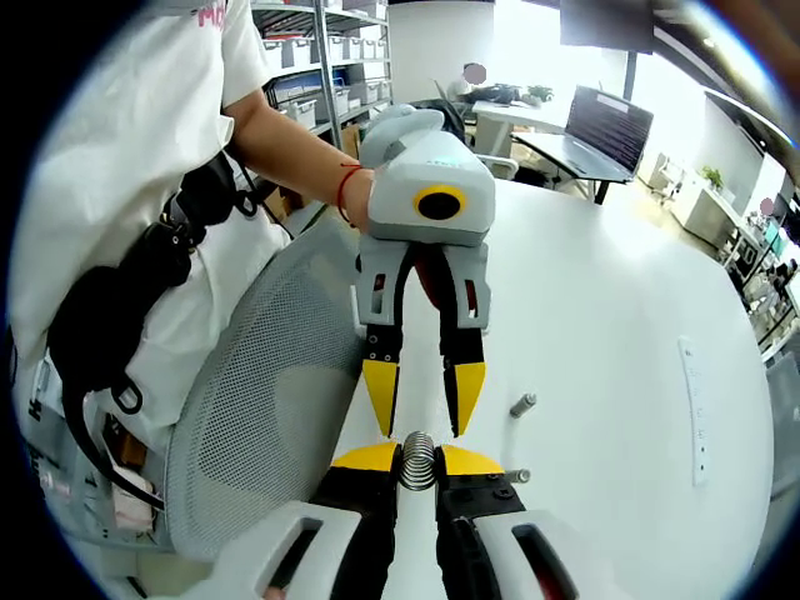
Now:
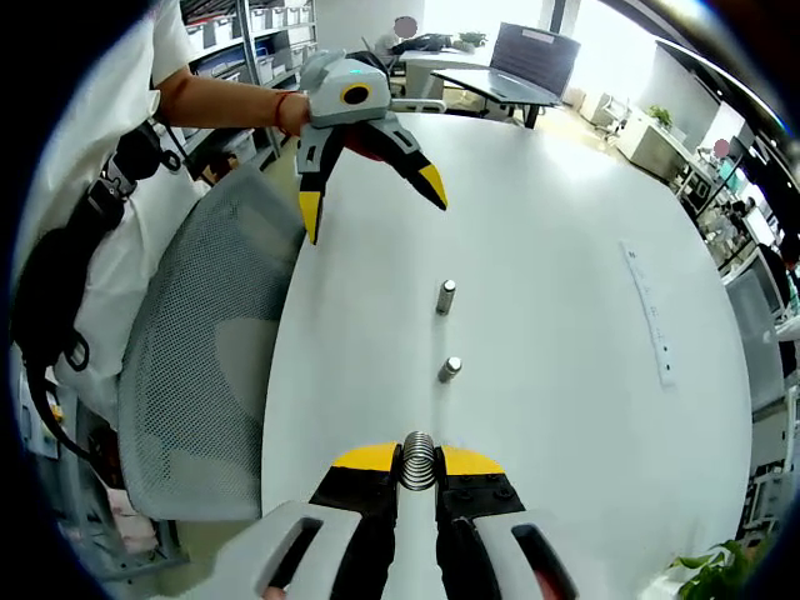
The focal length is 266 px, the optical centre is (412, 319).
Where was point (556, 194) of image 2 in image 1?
[625, 285]
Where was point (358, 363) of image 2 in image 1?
hidden
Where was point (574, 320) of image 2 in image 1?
[626, 424]
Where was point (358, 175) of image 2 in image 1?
hidden
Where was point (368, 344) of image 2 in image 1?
[436, 434]
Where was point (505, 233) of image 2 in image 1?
[577, 330]
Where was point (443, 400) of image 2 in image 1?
hidden
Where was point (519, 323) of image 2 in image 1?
[578, 426]
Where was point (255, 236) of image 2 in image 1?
[331, 300]
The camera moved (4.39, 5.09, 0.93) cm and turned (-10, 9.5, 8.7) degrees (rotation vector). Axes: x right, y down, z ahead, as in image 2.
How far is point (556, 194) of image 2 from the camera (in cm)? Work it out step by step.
In image 1: (625, 285)
Lens distortion: too large to triangulate
Depth by eye ~ 43.2 cm
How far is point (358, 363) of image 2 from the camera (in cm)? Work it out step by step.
In image 1: hidden, so can't triangulate
Depth by eye ~ 28.7 cm
